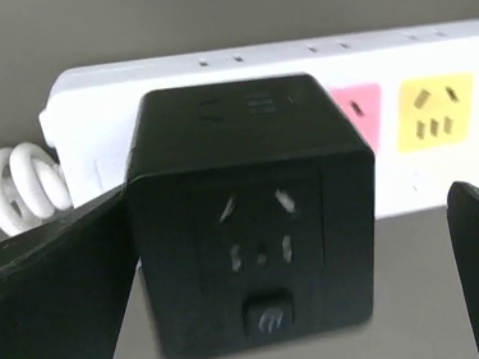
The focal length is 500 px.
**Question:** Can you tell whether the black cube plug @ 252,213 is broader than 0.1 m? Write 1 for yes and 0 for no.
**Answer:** 0

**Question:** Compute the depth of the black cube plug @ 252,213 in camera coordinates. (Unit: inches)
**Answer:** About 5.3 in.

